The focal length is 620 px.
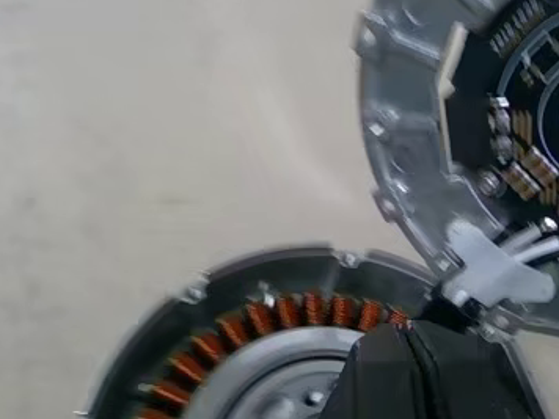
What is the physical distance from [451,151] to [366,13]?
3.0cm

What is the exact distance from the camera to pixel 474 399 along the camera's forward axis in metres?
0.065

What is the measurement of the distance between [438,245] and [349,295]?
0.89 inches

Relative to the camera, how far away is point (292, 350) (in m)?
0.126

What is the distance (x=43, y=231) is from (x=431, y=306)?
9.8 cm

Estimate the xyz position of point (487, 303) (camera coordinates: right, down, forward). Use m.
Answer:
(0.043, 0.019, 0.122)

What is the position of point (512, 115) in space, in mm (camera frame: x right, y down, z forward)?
(43, -17, 112)

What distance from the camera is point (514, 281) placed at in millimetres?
117

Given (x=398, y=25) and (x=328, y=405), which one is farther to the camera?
(x=398, y=25)

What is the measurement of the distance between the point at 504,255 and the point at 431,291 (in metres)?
0.020

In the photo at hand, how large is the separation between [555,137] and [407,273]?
41mm

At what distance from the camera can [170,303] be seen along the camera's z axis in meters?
0.127

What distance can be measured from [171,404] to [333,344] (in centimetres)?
3.4

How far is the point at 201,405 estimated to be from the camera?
0.394 ft

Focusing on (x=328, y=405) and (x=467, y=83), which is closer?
(x=328, y=405)

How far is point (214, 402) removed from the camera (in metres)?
0.120

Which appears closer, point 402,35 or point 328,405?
point 328,405

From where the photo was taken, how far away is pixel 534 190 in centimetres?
11.4

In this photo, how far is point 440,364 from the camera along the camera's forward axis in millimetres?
72

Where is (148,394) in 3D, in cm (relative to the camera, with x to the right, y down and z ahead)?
(-2.5, 3.6, 12.0)

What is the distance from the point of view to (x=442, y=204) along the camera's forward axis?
12.3cm
